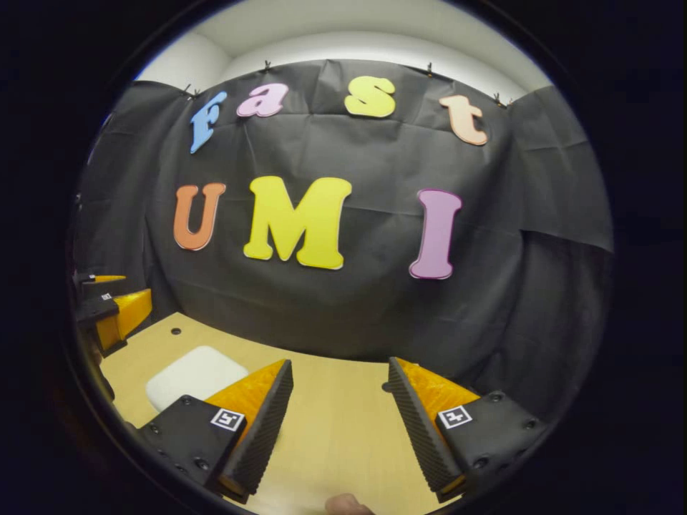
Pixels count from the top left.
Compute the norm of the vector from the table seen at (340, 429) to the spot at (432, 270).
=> It comes to 586mm.
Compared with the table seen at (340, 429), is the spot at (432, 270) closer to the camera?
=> Nope
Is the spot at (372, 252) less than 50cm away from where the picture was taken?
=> Nope
